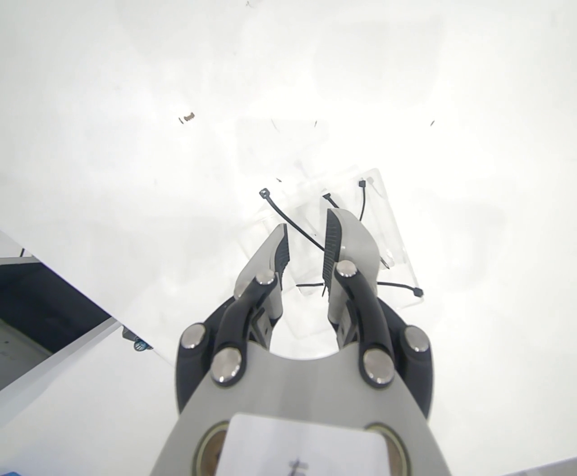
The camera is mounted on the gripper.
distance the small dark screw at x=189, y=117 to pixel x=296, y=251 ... 0.128m
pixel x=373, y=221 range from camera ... 0.160m
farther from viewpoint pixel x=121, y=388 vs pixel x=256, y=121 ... pixel x=121, y=388
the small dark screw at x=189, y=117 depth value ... 0.144m
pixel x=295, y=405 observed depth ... 0.050m
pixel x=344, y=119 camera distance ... 0.139m
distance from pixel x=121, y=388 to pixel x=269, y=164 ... 1.495m
